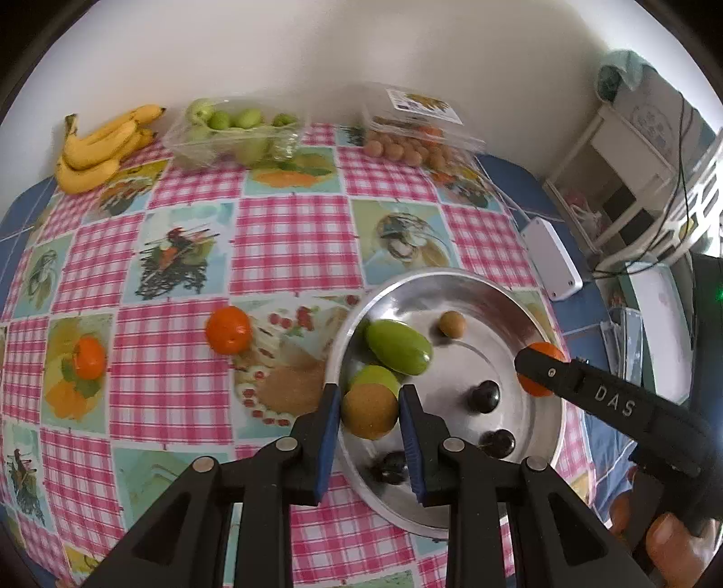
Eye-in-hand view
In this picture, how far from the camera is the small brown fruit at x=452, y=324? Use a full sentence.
The small brown fruit at x=452, y=324 appears at a camera distance of 23.4 cm.

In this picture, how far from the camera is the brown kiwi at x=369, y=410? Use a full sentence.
The brown kiwi at x=369, y=410 appears at a camera distance of 10.9 cm.

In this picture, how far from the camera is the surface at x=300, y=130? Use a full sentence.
The surface at x=300, y=130 appears at a camera distance of 26.0 cm.

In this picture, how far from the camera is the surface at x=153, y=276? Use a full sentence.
The surface at x=153, y=276 appears at a camera distance of 20.6 cm.

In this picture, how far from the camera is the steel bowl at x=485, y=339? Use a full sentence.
The steel bowl at x=485, y=339 appears at a camera distance of 25.8 cm.

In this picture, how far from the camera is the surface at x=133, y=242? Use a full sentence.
The surface at x=133, y=242 appears at a camera distance of 21.2 cm.

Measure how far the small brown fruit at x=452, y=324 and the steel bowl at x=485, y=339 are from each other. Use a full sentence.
The vector from the small brown fruit at x=452, y=324 to the steel bowl at x=485, y=339 has a length of 5.3 cm.

